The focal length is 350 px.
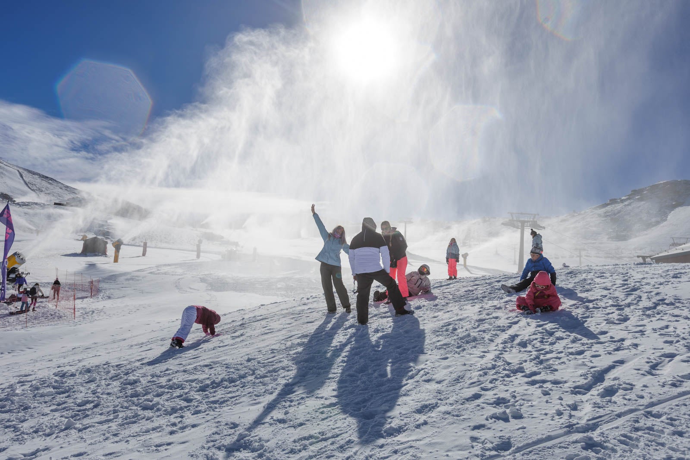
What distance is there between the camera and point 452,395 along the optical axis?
3338 mm

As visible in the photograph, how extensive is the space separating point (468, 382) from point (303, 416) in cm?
170

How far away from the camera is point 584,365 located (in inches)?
142

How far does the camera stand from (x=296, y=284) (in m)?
23.6

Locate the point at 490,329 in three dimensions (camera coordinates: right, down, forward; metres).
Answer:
(2.16, 1.47, 5.15)

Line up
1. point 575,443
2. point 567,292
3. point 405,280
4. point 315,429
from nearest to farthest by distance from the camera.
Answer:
point 575,443 → point 315,429 → point 567,292 → point 405,280

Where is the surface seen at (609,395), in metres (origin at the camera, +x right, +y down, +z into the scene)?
(2.27, 1.42, 2.99)

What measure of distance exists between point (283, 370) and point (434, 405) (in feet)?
7.21

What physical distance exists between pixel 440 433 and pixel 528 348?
6.90 feet

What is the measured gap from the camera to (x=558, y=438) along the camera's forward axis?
253cm

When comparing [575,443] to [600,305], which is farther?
[600,305]

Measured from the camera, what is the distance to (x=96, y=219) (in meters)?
56.8

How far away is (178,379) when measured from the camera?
4.79 metres

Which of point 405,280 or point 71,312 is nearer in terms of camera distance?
point 405,280

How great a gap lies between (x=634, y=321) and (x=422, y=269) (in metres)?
4.60

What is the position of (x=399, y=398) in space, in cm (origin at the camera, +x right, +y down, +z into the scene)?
(55, 167, 345)

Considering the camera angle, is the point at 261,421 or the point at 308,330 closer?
the point at 261,421

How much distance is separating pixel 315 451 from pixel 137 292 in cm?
2006

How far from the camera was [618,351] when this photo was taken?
382cm

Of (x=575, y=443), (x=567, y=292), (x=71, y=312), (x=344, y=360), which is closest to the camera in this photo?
(x=575, y=443)

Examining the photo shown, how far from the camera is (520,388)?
3.31 m

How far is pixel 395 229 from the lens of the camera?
29.4ft

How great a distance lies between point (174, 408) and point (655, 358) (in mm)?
5131
